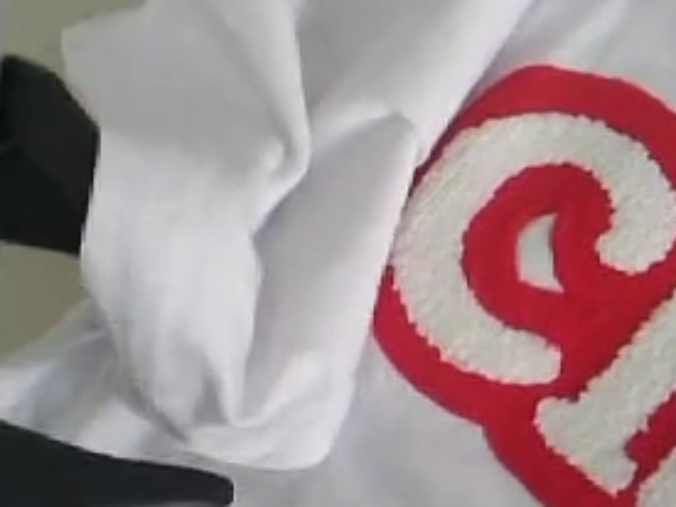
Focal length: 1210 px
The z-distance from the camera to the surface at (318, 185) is 306 millimetres.
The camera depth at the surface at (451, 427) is 281 millimetres.
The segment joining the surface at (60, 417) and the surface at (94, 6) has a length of 120 millimetres.
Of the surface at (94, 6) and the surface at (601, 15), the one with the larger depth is the surface at (94, 6).
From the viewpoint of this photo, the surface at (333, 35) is 309 millimetres away.
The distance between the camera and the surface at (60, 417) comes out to 322 millimetres.
